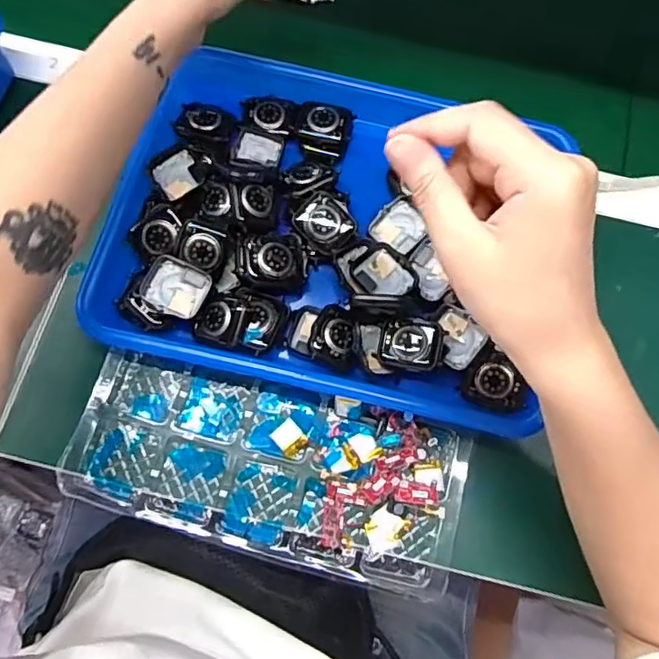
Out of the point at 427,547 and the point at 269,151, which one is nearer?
the point at 427,547

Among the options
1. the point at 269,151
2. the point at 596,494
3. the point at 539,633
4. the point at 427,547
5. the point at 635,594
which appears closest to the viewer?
the point at 596,494

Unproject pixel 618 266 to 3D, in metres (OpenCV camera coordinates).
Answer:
(0.225, -0.049, 0.436)

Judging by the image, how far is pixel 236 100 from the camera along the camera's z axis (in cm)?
44.9

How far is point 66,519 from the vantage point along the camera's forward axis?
57.3cm

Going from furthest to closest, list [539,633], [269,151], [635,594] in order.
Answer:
[539,633] > [269,151] > [635,594]

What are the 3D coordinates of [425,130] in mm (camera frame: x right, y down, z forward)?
(41, -85, 237)

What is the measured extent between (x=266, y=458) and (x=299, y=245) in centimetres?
15.0

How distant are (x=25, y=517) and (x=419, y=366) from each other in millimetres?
769

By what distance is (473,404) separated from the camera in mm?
385

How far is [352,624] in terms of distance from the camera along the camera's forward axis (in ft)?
1.512

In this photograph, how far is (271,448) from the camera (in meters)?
0.388

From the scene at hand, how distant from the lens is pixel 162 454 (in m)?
0.386

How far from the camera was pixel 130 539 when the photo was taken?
458 mm

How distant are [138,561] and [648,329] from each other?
44.0 cm

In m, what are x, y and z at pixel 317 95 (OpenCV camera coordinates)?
(-0.010, -0.193, 0.461)

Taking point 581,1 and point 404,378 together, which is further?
point 581,1

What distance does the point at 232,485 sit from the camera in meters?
0.383

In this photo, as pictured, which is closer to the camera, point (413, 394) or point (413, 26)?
point (413, 394)

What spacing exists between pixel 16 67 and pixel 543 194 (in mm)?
448

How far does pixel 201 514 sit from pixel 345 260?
0.652 ft

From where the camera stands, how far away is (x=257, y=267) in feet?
1.249

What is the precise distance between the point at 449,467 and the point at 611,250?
0.215 meters
